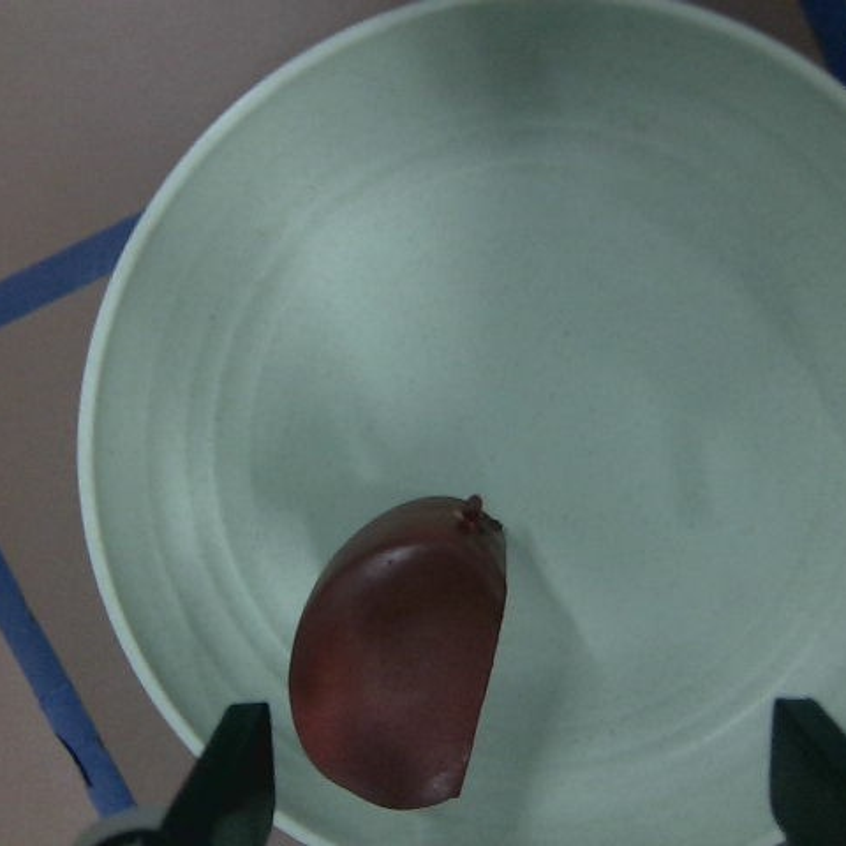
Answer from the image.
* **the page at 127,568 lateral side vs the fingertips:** can't see any page
* **TCP approach offset of the pale green plate at 591,318:** 4.0 cm
